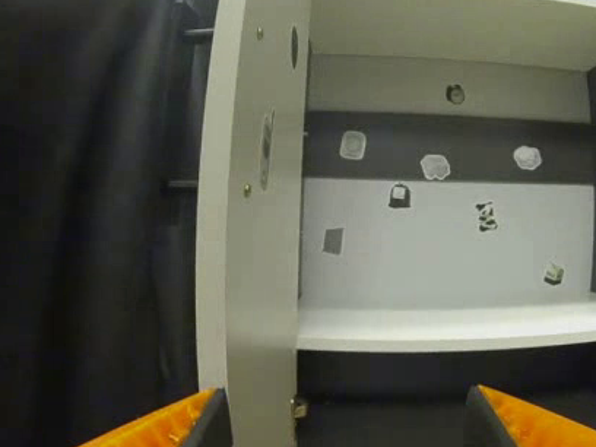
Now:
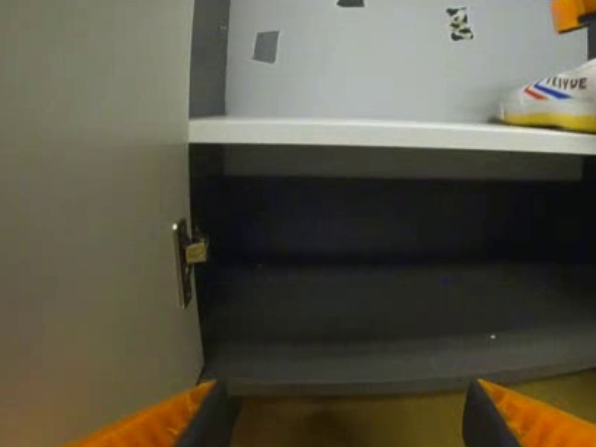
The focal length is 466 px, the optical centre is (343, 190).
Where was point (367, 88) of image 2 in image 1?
[413, 269]
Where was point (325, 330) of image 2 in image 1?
out of view
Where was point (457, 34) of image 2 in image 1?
[485, 225]
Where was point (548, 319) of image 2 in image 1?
hidden
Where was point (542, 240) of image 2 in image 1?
[551, 378]
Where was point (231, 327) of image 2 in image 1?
out of view
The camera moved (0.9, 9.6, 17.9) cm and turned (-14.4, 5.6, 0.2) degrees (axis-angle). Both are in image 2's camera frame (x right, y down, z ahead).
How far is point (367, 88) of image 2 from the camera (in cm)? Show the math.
Same point in image 1: (413, 269)
Lens distortion: too large to triangulate
Estimated depth ≈ 55.2 cm
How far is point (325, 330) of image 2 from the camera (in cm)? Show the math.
Same point in image 1: out of view, so can't triangulate
Estimated depth ≈ 36.9 cm
